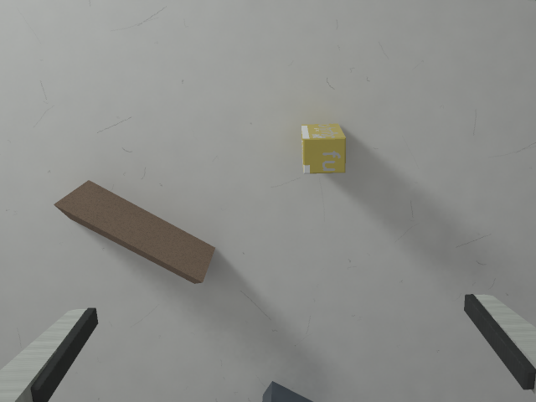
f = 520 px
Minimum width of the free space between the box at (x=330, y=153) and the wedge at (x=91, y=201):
99 millimeters
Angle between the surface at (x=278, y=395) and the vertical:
0°
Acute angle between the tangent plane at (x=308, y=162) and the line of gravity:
87°
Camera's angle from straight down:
17°
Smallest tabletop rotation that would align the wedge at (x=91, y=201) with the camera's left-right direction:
30°
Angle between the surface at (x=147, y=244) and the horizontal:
90°
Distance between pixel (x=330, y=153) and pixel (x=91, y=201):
171 millimeters
